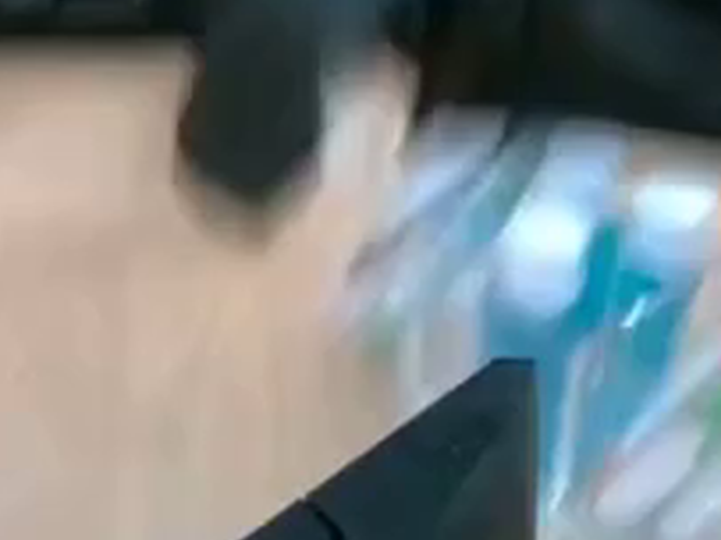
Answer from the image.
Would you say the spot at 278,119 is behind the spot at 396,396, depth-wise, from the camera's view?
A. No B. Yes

A

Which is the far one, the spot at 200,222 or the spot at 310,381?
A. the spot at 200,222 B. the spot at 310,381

A

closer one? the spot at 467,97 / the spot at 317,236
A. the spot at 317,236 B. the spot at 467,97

B

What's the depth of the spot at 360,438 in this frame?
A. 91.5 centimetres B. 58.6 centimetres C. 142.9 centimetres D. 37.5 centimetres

D

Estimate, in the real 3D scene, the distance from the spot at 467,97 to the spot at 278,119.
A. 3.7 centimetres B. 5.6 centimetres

B

